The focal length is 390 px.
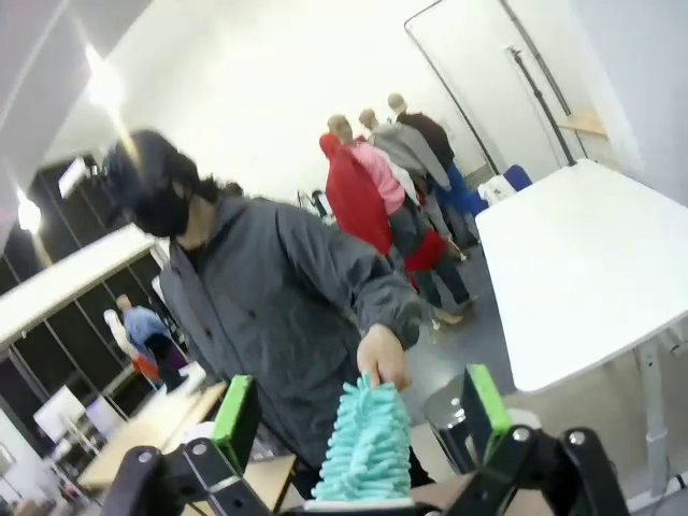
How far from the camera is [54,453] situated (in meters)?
3.628

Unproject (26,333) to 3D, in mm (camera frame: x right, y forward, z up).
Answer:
(-5006, 4565, -1022)

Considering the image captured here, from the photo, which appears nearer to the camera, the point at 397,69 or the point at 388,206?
the point at 388,206

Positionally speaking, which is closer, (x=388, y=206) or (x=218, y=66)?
(x=388, y=206)

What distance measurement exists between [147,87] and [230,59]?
1323 millimetres

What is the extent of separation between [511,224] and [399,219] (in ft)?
3.792

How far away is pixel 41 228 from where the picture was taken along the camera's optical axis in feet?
15.738

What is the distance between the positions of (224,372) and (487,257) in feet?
2.946

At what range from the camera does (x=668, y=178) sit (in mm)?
987

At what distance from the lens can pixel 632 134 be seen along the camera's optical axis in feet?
3.291

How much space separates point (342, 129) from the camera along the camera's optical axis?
266.9cm

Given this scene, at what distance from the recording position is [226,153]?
188.88 inches

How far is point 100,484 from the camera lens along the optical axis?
0.496 m

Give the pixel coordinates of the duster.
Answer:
[371,441]

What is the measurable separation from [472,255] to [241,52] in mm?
3544

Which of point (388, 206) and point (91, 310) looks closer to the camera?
point (388, 206)

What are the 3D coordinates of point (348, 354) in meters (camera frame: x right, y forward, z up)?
(0.009, 0.767, -0.172)

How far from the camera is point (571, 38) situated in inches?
42.59
